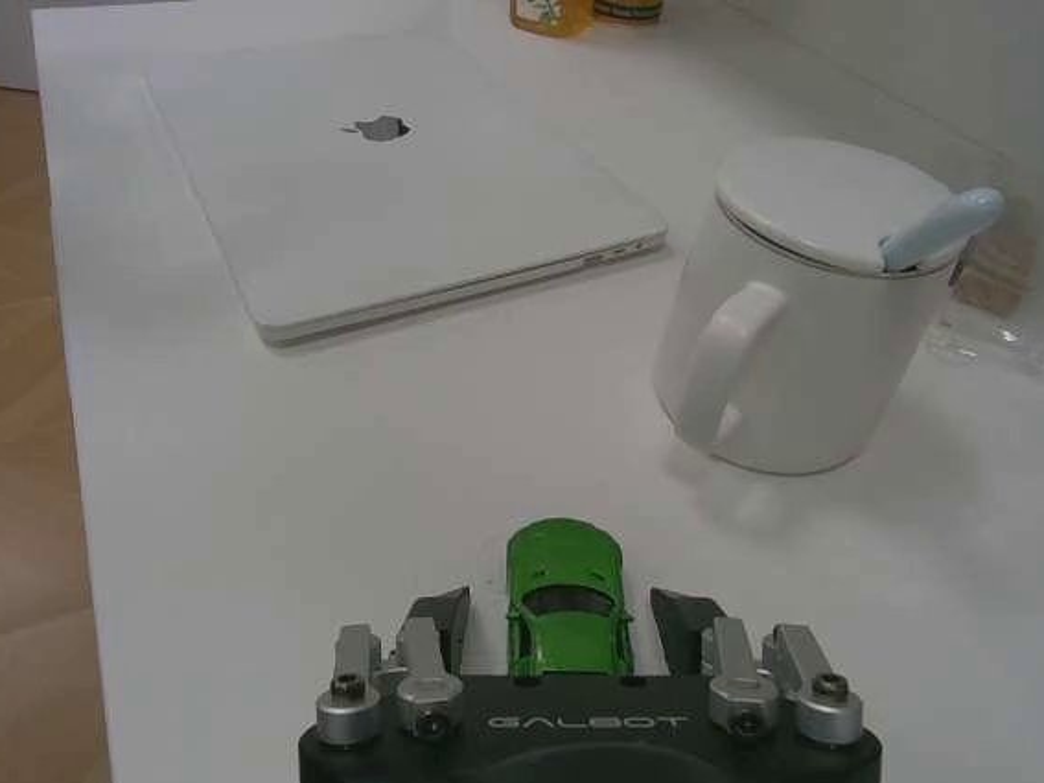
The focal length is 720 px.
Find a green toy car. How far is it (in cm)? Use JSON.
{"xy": [566, 612], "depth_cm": 19.9}
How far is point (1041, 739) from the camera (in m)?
0.21
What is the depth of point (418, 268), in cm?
32.5
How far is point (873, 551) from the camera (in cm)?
24.8
